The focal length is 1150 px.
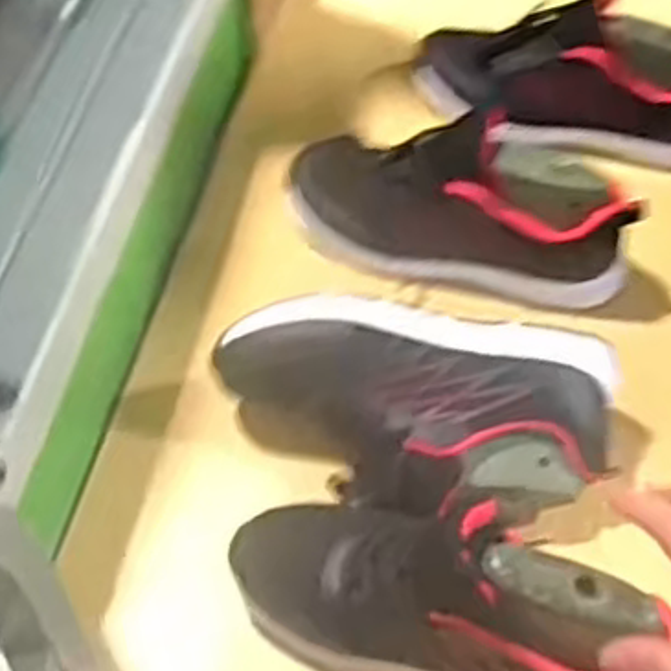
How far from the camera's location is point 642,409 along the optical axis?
0.815 m

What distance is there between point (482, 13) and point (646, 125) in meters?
0.226

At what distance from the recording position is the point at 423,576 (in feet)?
2.118

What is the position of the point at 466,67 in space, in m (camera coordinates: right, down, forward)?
(0.115, -0.235, 0.997)

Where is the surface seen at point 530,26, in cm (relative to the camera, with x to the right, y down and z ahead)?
(16.6, -26.2, 96.4)

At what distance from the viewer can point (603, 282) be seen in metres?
0.888

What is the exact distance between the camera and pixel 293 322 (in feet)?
2.509

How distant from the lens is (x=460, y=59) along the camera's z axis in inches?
39.35

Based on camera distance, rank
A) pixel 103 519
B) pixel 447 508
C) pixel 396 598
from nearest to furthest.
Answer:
1. pixel 396 598
2. pixel 447 508
3. pixel 103 519

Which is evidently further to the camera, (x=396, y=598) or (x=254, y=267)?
(x=254, y=267)

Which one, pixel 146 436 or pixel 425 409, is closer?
pixel 425 409

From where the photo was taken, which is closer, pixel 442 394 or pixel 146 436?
pixel 442 394

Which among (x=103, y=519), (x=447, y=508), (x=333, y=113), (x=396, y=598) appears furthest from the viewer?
(x=333, y=113)

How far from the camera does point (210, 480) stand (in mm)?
799

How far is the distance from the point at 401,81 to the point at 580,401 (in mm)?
381

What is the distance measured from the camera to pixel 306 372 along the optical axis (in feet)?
2.563

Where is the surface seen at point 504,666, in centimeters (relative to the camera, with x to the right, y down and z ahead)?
(9.4, 18.3, 65.6)

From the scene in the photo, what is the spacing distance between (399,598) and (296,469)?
17.2 centimetres

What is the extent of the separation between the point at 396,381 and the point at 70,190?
293 mm

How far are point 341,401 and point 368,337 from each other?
0.054 metres

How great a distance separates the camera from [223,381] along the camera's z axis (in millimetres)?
816

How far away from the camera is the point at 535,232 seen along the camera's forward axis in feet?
2.746

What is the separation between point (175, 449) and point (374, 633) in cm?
20.8
